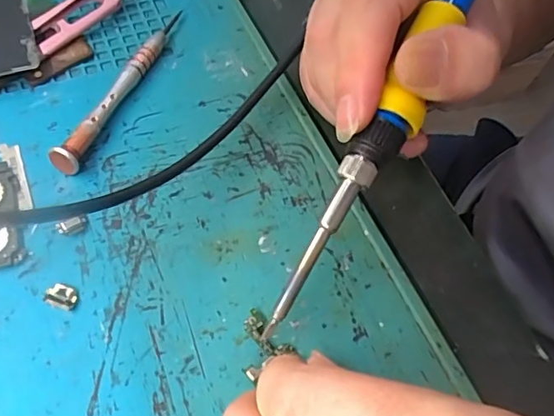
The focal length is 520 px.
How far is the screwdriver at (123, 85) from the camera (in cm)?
25.1
